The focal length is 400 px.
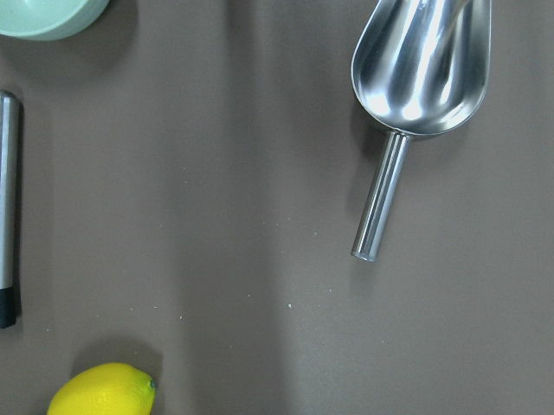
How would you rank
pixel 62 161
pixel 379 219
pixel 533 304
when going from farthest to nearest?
pixel 62 161 > pixel 533 304 > pixel 379 219

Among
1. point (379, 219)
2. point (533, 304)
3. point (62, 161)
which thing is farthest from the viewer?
point (62, 161)

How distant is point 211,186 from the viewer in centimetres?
34.8

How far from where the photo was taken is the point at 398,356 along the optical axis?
0.339 meters

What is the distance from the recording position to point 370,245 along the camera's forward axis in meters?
0.283

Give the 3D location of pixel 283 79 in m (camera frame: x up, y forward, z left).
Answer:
(0.107, 0.338, -0.005)

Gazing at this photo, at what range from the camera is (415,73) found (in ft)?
1.010

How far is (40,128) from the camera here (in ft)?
1.180

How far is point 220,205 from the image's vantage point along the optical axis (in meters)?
0.348

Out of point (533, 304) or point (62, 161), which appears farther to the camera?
point (62, 161)

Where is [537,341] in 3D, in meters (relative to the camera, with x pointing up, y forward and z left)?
(-0.111, 0.328, -0.214)

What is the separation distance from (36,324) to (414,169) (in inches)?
14.36

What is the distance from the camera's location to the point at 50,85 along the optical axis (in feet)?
1.173

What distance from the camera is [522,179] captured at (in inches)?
12.76

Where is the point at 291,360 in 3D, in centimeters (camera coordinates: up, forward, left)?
(-13.4, 34.8, -1.1)

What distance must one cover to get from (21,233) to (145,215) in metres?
0.120

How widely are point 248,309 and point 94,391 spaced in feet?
0.438

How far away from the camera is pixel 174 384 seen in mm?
358

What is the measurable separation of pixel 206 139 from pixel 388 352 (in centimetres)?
24.0

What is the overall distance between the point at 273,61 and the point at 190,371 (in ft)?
0.919

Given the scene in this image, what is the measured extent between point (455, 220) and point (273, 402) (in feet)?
0.725

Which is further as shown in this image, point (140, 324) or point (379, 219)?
point (140, 324)
